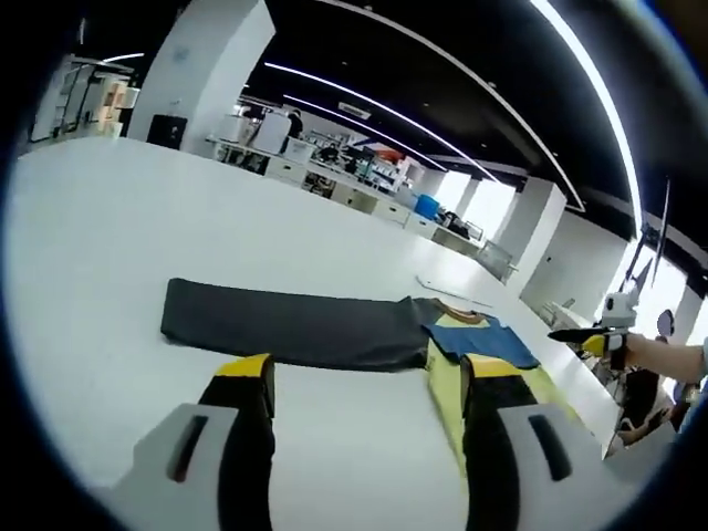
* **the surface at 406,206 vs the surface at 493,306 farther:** The surface at 406,206
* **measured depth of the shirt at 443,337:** 0.34 meters
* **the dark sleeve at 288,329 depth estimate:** 0.24 meters
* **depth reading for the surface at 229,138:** 1.74 meters
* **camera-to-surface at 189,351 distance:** 0.15 meters
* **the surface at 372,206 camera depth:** 2.45 meters
